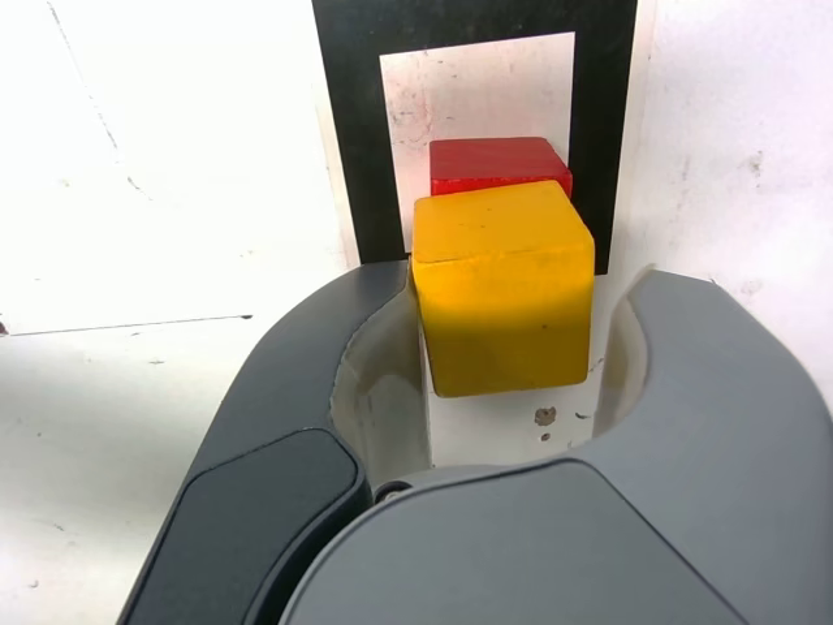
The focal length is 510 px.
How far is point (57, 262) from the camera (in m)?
0.201
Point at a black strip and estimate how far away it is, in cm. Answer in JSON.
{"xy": [359, 31], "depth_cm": 15.6}
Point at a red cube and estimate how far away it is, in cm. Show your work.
Location: (464, 163)
Opposite edges: (429, 165), (566, 166)
Apparent span = sqrt((566 - 429)^2 + (166 - 165)^2) = 137 px
Real span ≈ 4.0 cm
Depth = focal length * real span / apparent span = 510 * 4.0 / 137 = 14.9 cm
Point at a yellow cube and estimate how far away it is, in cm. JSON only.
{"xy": [501, 257], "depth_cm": 10.9}
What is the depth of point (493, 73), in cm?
16.3
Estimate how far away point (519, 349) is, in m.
0.118
